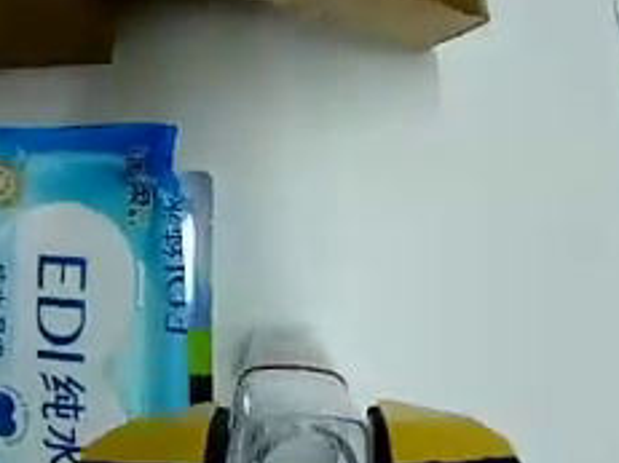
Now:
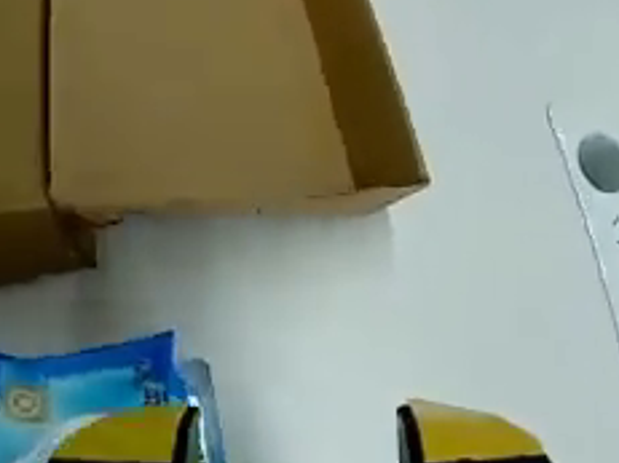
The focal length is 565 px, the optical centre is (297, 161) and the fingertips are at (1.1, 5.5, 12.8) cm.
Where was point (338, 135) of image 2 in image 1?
out of view
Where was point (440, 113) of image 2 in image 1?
out of view
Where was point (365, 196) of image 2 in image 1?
[414, 13]
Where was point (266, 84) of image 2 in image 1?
out of view
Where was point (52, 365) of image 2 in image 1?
[33, 139]
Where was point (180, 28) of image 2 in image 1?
out of view
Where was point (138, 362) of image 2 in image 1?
[130, 150]
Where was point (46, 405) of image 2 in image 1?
[21, 188]
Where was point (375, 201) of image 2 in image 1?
[424, 35]
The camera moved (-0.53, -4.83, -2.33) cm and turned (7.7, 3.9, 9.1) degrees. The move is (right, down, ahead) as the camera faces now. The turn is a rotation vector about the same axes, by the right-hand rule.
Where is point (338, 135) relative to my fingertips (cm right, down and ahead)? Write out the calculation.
Same point in image 1: out of view, so can't triangulate
Estimated depth ≈ 29.0 cm
Right of the camera = (x − centre x) × depth ÷ focal length = (338 − 297) × 29.0 ÷ 565 = 2.1 cm
Down from the camera = (y − centre y) × depth ÷ focal length = (135 − 161) × 29.0 ÷ 565 = -1.3 cm
Offset = (right, down, depth) − fingertips = (2.1, -1.3, 29.0) − (1.1, 5.5, 12.8) = (1.0, -6.8, 16.2) cm
Would closing now pinch that exact spot? no
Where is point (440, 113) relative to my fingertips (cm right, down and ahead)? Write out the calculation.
Same point in image 1: out of view, so can't triangulate
Estimated depth ≈ 31.8 cm
Right of the camera ≈ 8.3 cm
Down from the camera ≈ -2.8 cm
Offset = (right, down, depth) − fingertips = (8.3, -2.8, 31.8) − (1.1, 5.5, 12.8) = (7.2, -8.3, 19.0) cm
Would closing now pinch that exact spot? no
